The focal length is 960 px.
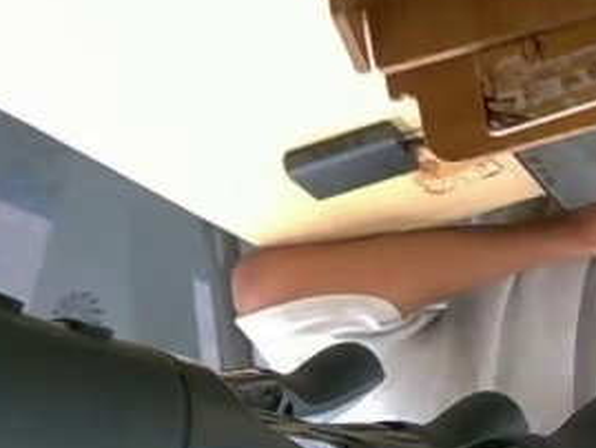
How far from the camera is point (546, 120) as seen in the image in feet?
0.716

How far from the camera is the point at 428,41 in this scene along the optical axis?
0.249 meters

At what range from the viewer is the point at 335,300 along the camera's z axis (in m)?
0.660

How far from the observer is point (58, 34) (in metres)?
0.420

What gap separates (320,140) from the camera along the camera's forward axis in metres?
0.545

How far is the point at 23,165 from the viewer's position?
2.064 m

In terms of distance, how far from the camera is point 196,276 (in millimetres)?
1668

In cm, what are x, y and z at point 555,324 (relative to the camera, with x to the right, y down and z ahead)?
(20.4, 8.0, 74.0)

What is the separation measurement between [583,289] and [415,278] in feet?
0.536

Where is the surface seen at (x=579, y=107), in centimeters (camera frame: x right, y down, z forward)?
(6.6, -2.7, 21.4)

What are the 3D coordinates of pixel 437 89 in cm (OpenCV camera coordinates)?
(4.1, -3.9, 27.2)

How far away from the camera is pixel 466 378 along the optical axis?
2.333 feet

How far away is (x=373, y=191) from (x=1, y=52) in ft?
0.874

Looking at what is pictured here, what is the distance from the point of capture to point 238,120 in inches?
20.17

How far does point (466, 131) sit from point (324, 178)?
0.301 m

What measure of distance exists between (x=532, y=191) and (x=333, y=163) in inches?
7.54
